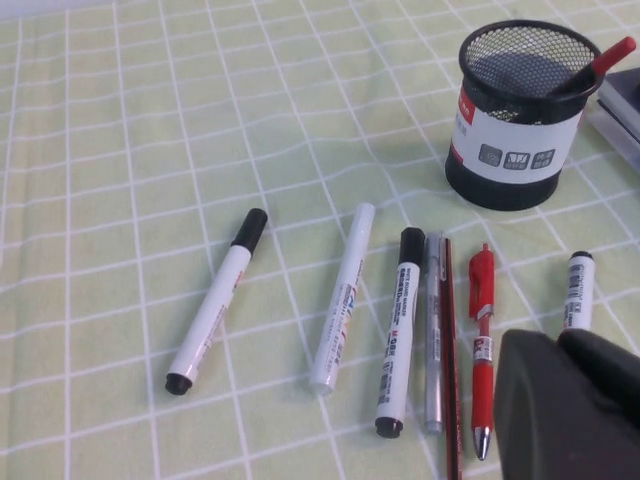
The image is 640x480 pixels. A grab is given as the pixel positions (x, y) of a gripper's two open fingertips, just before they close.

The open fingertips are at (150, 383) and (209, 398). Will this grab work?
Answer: No

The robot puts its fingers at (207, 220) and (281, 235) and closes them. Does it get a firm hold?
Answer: No

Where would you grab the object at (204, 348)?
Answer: [[196, 291], [250, 302]]

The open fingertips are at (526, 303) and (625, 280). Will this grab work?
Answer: Yes

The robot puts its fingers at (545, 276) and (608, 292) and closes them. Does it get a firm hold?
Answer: Yes

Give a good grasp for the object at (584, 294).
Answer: [[545, 288], [607, 302]]

